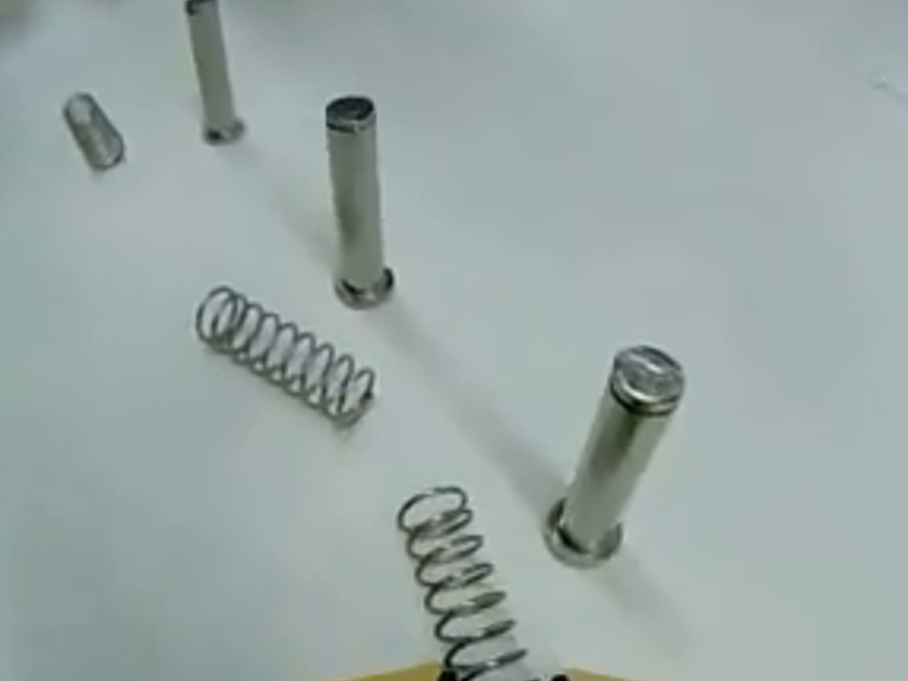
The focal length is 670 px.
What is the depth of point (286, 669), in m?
0.12
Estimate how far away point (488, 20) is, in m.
0.31
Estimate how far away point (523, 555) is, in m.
0.14
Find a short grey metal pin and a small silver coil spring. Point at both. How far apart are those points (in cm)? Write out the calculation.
Short grey metal pin: at (368, 283), depth ≈ 18.0 cm
Small silver coil spring: at (438, 521), depth ≈ 14.6 cm
Difference across the image ≈ 6.2 cm
Depth difference = 18.0 - 14.6 = 3.4 cm
Distance = √(difference across the image² + depth difference²) = √(6.2² + 3.4²) = 7.1 cm
